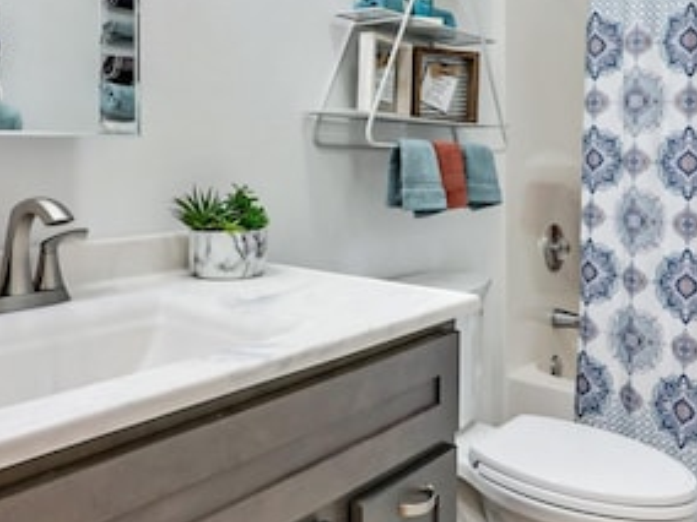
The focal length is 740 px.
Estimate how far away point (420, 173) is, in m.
1.74
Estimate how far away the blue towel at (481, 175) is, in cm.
192.9
